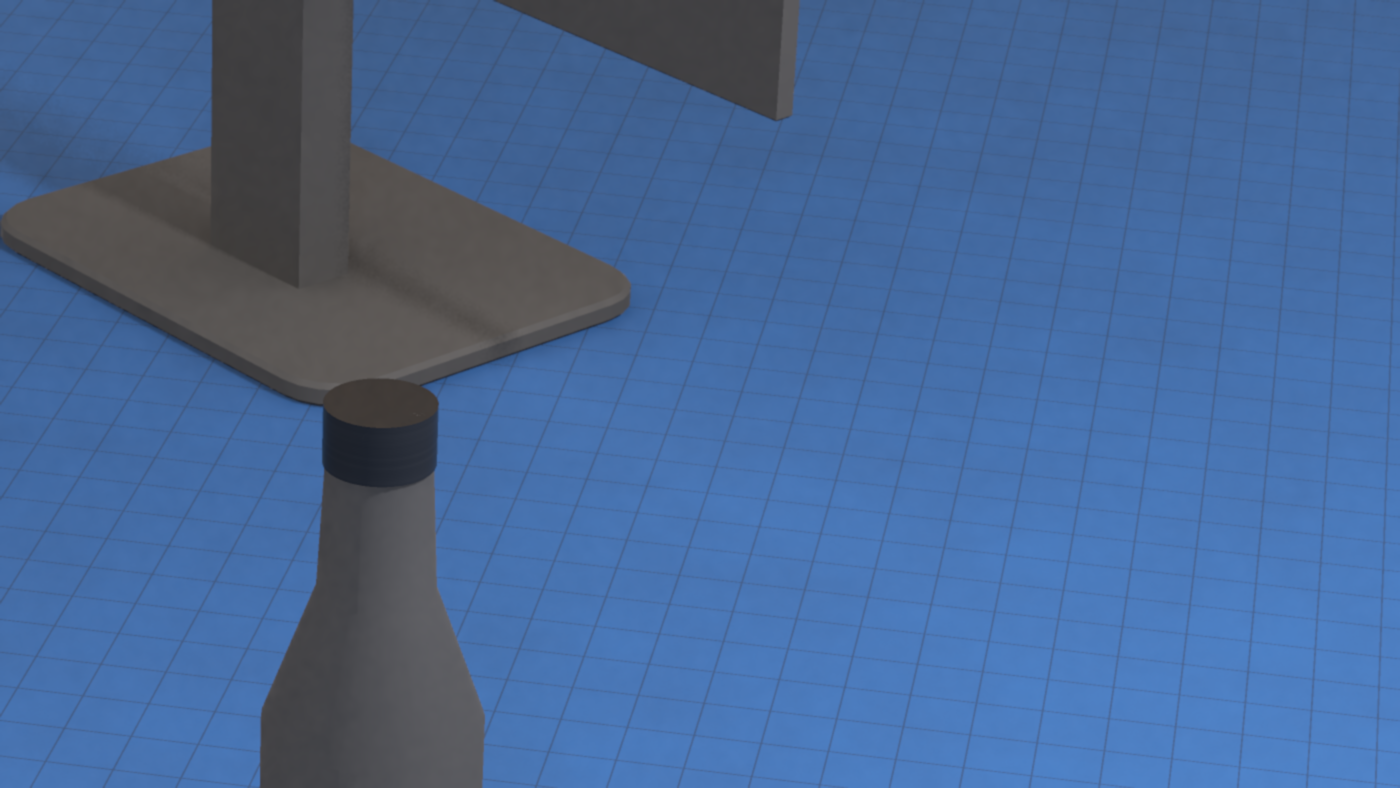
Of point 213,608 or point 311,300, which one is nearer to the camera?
point 213,608

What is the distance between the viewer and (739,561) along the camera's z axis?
162.4 cm

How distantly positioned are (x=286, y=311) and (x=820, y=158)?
0.30m

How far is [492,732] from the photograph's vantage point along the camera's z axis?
4.936 ft

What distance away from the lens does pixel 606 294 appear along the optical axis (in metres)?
1.80

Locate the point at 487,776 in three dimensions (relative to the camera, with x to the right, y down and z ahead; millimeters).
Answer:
(-68, 123, 1478)

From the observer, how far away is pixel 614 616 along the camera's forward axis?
158.2 centimetres

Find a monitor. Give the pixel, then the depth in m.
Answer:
(383, 247), 1.834 m

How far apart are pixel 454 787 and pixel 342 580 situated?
2.57 inches

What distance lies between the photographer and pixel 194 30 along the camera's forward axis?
206.9 centimetres

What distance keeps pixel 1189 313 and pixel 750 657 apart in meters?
0.35

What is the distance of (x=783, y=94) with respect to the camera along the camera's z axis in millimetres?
1605

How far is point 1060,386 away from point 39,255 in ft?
1.33

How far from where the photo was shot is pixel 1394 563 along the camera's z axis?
5.412ft

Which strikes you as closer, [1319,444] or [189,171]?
[1319,444]

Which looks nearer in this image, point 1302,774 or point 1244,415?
point 1302,774

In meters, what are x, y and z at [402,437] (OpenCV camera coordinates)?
(-0.076, 0.011, 1.179)

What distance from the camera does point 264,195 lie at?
1.79 metres
